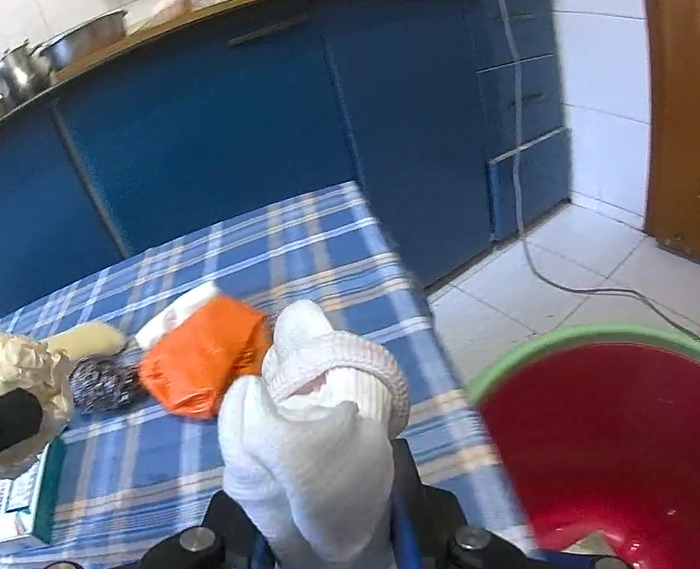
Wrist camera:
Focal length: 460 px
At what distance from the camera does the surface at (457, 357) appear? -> It's 101.6cm away.
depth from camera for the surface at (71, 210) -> Depth: 62.3cm.
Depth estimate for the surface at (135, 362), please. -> 33.9cm.
